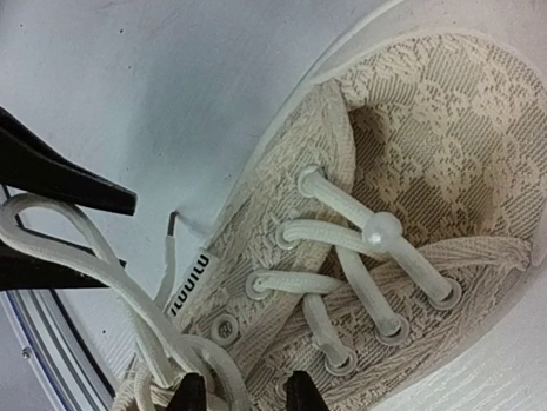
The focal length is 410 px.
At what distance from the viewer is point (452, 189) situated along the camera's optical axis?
10.4 centimetres

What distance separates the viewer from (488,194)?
0.306ft

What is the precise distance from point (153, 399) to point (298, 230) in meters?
0.064

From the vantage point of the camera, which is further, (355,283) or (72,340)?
(72,340)

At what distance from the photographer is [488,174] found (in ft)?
0.306

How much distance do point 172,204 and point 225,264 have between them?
0.101 meters

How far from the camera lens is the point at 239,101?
179 millimetres

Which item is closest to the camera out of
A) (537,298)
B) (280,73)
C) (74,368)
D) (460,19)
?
(460,19)

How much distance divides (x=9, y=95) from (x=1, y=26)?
0.095 m

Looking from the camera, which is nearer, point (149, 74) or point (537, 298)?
point (537, 298)

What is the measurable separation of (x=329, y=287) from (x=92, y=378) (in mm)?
247

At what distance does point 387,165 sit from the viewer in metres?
0.114

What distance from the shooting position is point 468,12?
0.080 metres

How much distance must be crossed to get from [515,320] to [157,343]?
0.394 ft

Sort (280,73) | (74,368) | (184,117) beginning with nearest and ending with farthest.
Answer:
(280,73), (184,117), (74,368)

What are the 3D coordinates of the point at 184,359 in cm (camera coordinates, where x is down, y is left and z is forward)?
(4.0, 2.2, 9.8)

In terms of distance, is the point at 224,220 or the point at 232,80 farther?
the point at 232,80

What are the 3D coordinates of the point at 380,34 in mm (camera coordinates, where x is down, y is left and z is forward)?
(-43, -28, 94)

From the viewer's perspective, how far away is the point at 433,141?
104mm

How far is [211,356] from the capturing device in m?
0.100

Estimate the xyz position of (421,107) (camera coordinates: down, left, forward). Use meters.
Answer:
(-0.026, -0.040, 0.102)

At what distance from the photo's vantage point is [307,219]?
104mm

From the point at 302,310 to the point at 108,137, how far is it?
185mm
